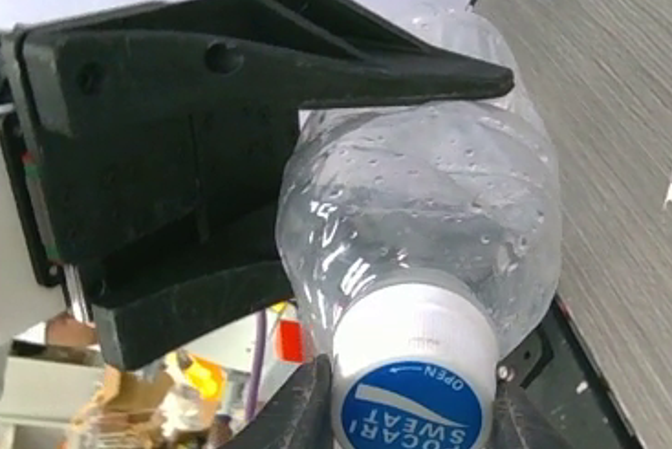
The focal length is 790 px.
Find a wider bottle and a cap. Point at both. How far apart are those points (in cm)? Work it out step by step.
Wider bottle: pixel (418, 224), depth: about 17.8 cm
Cap: pixel (412, 349), depth: about 13.7 cm
Difference in the image plane: about 2.5 cm
Depth difference = 17.8 - 13.7 = 4.1 cm
Total distance = sqrt(difference in the image plane^2 + depth difference^2) = sqrt(2.5^2 + 4.1^2) = 4.8 cm
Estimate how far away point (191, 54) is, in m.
0.19
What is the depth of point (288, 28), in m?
0.23
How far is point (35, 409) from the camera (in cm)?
403.3
